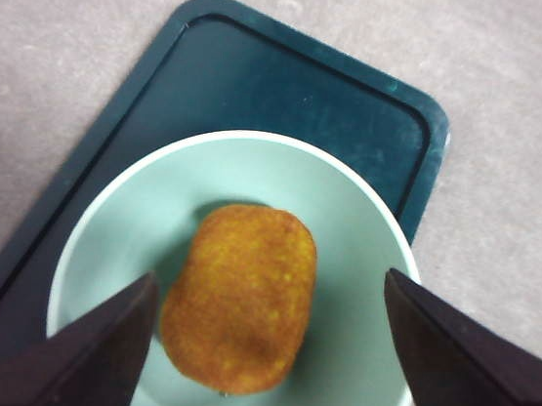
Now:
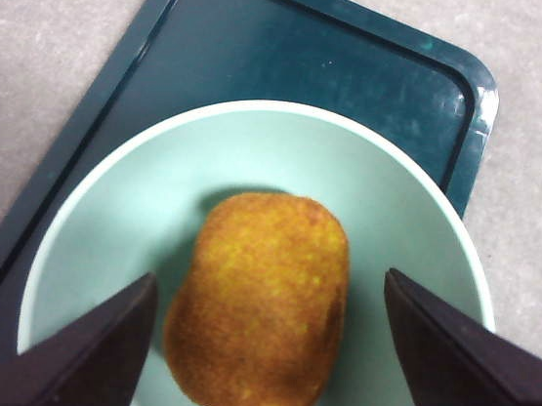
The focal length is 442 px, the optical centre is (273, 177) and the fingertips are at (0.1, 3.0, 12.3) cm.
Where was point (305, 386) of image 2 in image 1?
[274, 362]
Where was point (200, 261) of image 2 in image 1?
[194, 257]
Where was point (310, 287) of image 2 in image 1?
[282, 282]
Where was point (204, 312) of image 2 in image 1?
[196, 299]
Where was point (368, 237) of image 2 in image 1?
[333, 245]
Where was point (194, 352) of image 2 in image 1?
[186, 331]
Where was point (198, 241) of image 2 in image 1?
[193, 242]
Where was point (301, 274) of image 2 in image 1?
[275, 271]
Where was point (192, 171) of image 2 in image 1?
[190, 185]
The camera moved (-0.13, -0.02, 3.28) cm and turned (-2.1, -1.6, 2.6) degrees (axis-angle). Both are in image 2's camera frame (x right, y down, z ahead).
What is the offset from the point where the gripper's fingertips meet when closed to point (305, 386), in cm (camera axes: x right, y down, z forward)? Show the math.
In image 1: (274, 362)
Lens distortion: small
With the camera's turn undone = (274, 362) rotated by (2.1, 1.6, -2.6) degrees = (294, 343)
Parallax in y = 343 - 386 = -43 px
Pixels from centre = 343 - 177 = 166 px
Depth = (focal length * move down - pixels from centre * move ahead) / parallax = (442 * (-0.02) - 166 * 3.28) / (-43) = (-8.84 - 544.48) / (-43) = -553.32 / (-43) = 12.9 cm
Right of the camera = (x - centre x) * depth / focal length = (305 - 273) * 12.9 / 442 = 0.9 cm
Down from the camera = (y - centre y) * depth / focal length = (386 - 177) * 12.9 / 442 = 6.1 cm
From the fingertips = (right, down, depth) - fingertips = (0.9, 6.1, 12.9) - (0.1, 3.0, 12.3) = (0.8, 3.1, 0.6) cm
Between the fingers? no
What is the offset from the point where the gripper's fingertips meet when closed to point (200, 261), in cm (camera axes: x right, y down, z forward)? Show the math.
In image 1: (194, 257)
Lens distortion: small
With the camera's turn undone = (194, 257) rotated by (2.1, 1.6, -2.6) degrees = (210, 243)
Parallax in y = 243 - 261 = -18 px
Pixels from centre = 243 - 177 = 66 px
Depth = (focal length * move down - pixels from centre * move ahead) / parallax = (442 * (-0.02) - 66 * 3.28) / (-18) = (-8.84 - 216.48) / (-18) = -225.32 / (-18) = 12.5 cm
Right of the camera = (x - centre x) * depth / focal length = (200 - 273) * 12.5 / 442 = -2.1 cm
Down from the camera = (y - centre y) * depth / focal length = (261 - 177) * 12.5 / 442 = 2.4 cm
From the fingertips = (right, down, depth) - fingertips = (-2.1, 2.4, 12.5) - (0.1, 3.0, 12.3) = (-2.2, -0.6, 0.2) cm
Between the fingers? maybe
